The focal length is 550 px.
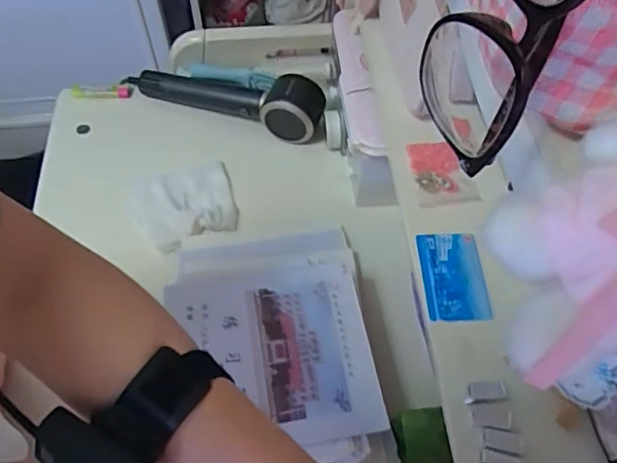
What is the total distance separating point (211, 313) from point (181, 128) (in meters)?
0.344

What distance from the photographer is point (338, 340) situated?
53.4 centimetres

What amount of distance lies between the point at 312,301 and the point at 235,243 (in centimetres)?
15.3

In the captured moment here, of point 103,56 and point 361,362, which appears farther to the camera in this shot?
point 103,56

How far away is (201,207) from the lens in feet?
2.252

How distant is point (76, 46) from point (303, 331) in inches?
69.39

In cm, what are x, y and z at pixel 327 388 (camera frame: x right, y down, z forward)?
(1.7, 14.5, 51.1)

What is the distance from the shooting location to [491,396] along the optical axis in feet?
1.402

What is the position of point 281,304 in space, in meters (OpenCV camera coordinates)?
(-0.027, 0.073, 0.549)

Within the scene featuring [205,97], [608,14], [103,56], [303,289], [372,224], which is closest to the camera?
[608,14]

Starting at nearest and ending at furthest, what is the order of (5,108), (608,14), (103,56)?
1. (608,14)
2. (5,108)
3. (103,56)

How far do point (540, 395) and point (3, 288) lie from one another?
1.244ft

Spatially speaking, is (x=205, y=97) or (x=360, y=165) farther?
(x=205, y=97)

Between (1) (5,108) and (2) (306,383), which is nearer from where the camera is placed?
(2) (306,383)

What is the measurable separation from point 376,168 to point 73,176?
0.393 meters

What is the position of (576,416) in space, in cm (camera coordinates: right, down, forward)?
(20.3, 14.0, 42.0)

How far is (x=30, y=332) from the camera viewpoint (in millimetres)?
309

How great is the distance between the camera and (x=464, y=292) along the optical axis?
477mm

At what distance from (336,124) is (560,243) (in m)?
0.562

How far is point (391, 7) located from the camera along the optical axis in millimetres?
658

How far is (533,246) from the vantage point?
18.2 centimetres

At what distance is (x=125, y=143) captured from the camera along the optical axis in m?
0.774

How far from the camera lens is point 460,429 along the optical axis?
0.429m
